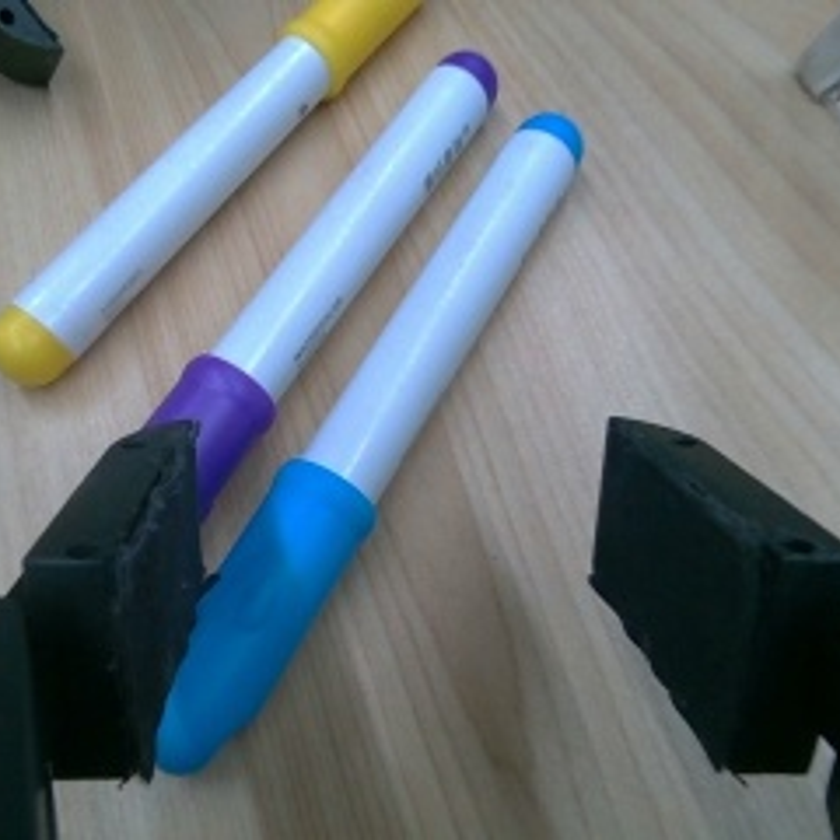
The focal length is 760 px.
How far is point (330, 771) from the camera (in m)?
0.112
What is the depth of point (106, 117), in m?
0.172
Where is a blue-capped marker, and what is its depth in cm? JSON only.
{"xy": [313, 523], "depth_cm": 11.4}
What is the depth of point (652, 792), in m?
0.109
